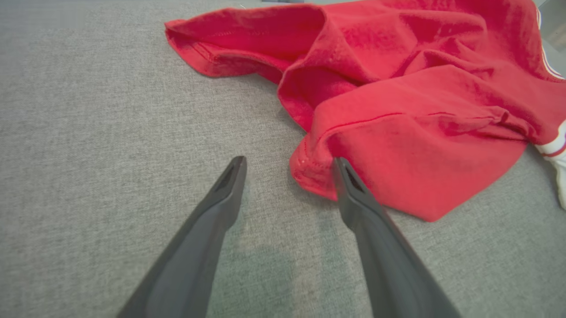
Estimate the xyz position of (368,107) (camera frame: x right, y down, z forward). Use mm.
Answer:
(45, -24, 113)

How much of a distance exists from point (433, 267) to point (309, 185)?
3.64 inches

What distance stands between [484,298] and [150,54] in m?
0.283

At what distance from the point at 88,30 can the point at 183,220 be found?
17.9 centimetres

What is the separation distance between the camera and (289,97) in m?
0.134

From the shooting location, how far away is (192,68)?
0.162 m

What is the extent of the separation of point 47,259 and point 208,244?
9.1 centimetres

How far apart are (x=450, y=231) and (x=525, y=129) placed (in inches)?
5.03

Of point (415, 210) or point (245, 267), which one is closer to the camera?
point (245, 267)

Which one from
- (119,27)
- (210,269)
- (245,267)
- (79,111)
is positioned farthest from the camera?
(119,27)

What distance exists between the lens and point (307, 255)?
115 mm

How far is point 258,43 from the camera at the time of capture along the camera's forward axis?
0.143m

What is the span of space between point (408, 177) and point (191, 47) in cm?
17.4

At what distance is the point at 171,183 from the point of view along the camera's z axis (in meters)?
0.118

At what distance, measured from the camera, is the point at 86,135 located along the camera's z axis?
0.399ft

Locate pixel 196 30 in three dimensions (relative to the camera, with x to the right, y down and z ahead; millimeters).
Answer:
(-62, -87, 152)

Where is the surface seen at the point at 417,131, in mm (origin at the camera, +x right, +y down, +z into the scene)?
(74, -11, 118)

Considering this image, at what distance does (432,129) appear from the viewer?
13.4 cm

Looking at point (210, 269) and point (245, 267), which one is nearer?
point (210, 269)

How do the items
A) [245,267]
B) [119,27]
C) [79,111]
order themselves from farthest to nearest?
1. [119,27]
2. [79,111]
3. [245,267]

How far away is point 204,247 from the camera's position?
6.5 cm

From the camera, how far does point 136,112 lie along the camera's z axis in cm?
13.5
